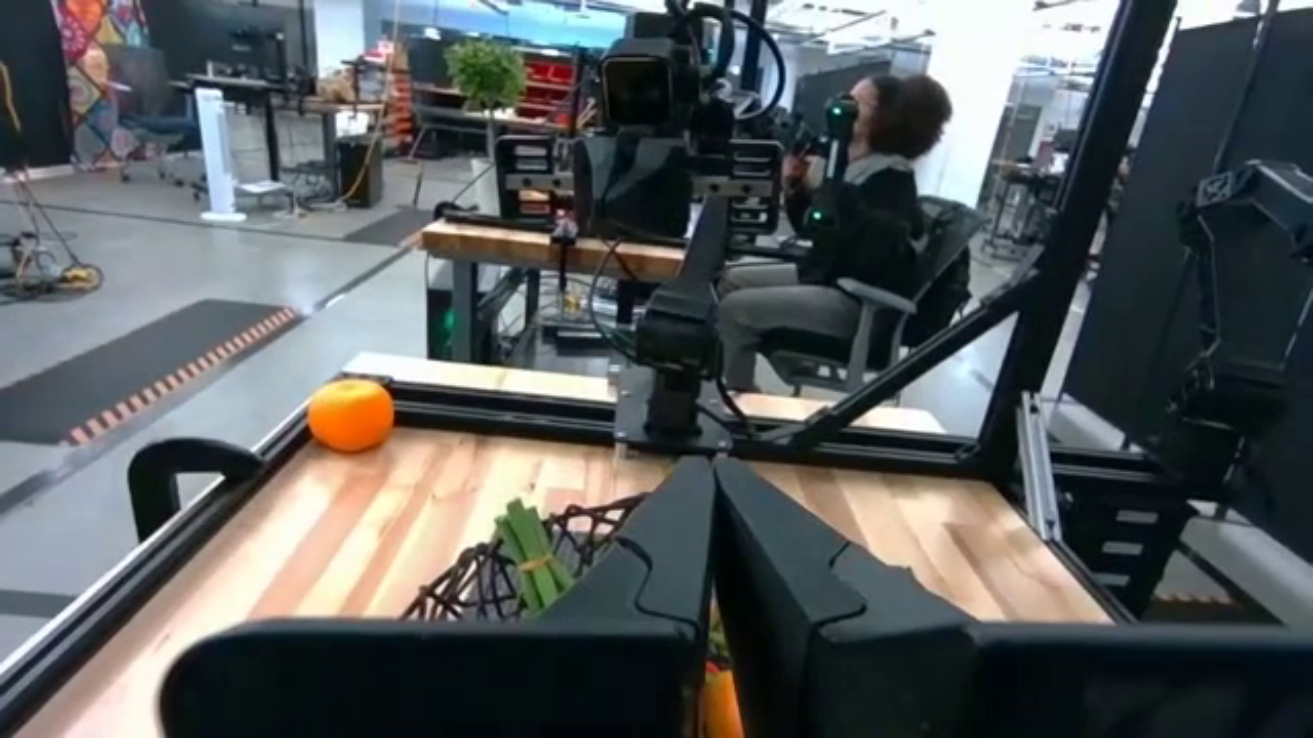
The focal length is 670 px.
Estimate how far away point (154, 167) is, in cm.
529.9
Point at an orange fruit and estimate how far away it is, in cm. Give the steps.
Position in the image: (349, 411)
Endpoints: (350, 380), (350, 452)
Apparent size = 452 − 380 = 72 px
Physical size ≈ 7.0 cm
Depth = focal length × physical size / apparent size = 670 × 7.0 / 72 = 65.1 cm
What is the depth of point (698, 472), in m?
0.095
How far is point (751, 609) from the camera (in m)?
0.077
